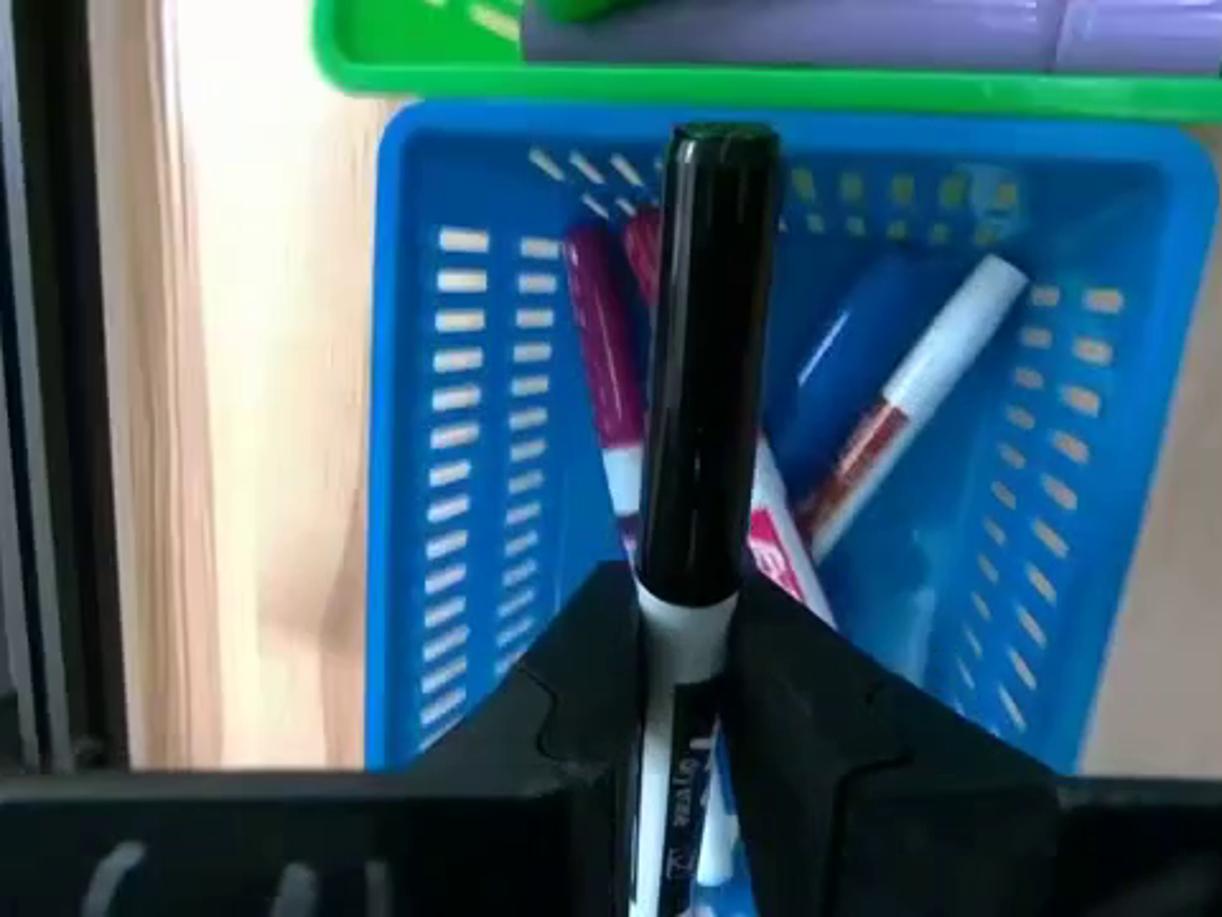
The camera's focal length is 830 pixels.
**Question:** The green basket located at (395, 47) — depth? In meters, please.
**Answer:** I'd say 0.132 meters.

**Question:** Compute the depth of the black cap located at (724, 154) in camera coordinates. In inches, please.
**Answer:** The black cap located at (724, 154) sits about 2.6 inches away.

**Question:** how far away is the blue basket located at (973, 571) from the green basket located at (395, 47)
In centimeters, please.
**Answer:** It comes to 13.7 centimeters.

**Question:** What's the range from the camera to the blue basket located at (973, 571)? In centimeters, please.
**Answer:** It's roughly 15.6 centimeters from the lens.

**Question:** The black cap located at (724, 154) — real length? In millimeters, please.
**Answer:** About 44 millimeters.

